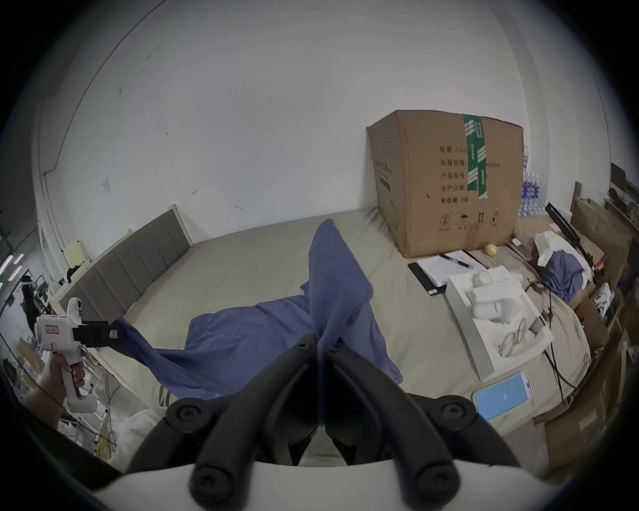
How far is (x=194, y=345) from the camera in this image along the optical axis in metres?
0.449

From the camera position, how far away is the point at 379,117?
0.856 metres

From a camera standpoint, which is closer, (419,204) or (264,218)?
(419,204)

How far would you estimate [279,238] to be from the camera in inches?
40.23

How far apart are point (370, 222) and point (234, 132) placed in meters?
1.003

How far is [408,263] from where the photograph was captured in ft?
2.014

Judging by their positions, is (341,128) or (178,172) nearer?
(341,128)

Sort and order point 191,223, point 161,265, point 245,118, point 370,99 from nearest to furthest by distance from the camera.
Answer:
1. point 370,99
2. point 245,118
3. point 161,265
4. point 191,223

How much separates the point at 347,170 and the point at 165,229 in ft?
4.502

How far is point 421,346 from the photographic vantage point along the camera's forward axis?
0.356 metres

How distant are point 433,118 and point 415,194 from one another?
24.4 cm

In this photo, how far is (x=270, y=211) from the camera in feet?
4.042

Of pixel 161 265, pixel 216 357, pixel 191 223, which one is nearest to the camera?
pixel 216 357

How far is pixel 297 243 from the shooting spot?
3.032ft

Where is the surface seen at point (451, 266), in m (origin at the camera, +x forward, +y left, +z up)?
(0.519, -0.431, -0.036)

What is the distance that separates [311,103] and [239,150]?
20.76 inches

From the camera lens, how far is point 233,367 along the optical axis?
1.234 feet

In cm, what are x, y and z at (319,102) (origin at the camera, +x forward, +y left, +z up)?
(84.3, -0.4, 86.3)

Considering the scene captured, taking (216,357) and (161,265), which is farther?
(161,265)

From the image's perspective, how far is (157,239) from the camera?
103.6cm

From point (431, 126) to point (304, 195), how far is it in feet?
2.853

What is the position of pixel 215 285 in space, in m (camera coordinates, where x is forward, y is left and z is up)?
(0.752, 0.461, -0.130)

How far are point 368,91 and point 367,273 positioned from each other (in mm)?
1000
